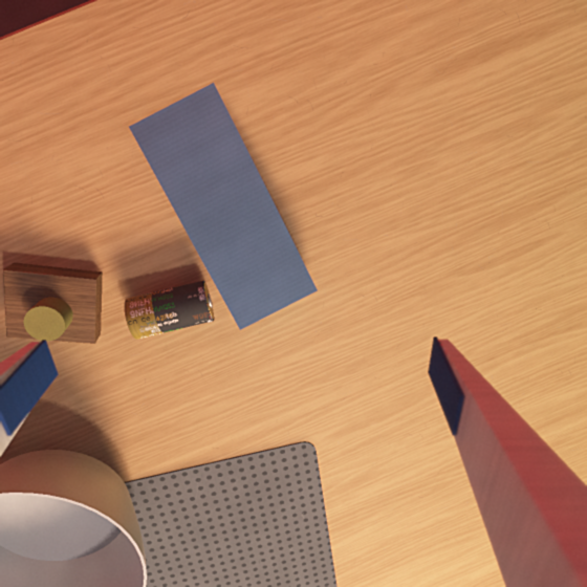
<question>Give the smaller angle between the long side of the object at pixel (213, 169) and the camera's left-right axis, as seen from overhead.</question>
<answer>65 deg</answer>
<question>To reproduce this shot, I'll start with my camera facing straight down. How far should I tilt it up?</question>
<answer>22 deg</answer>
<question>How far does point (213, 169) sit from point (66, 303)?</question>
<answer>6 inches</answer>
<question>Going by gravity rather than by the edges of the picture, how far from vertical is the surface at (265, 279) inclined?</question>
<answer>78 deg</answer>
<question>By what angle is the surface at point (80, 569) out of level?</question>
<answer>68 deg</answer>
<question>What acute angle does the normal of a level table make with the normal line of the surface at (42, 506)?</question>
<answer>0 deg</answer>
